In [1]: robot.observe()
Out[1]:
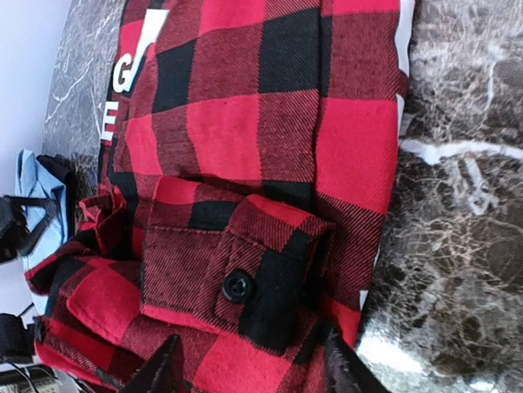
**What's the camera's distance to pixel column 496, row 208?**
Roughly 83 mm.

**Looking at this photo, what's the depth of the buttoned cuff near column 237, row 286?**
Looks like 106 mm.

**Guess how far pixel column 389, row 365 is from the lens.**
That's 105 mm.

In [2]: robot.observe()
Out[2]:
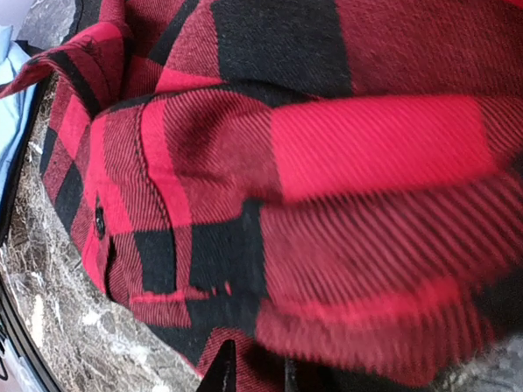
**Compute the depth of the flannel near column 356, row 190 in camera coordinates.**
53 mm or so.

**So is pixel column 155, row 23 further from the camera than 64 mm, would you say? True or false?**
true

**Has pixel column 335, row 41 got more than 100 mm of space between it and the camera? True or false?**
false

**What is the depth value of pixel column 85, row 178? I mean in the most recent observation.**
About 137 mm.

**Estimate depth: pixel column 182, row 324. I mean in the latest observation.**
Somewhere near 86 mm.

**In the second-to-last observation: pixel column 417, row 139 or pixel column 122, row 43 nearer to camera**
Pixel column 417, row 139, I think.

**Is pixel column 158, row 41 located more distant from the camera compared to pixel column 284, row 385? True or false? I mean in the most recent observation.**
true

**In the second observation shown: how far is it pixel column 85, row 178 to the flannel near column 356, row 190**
About 137 mm apart.

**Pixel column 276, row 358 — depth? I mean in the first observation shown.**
108 mm.

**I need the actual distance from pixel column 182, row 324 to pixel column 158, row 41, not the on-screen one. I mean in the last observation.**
That's roughly 119 mm.

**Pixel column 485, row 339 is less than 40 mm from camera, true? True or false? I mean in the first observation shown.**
false

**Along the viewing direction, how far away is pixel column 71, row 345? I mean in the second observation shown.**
About 188 mm from the camera.

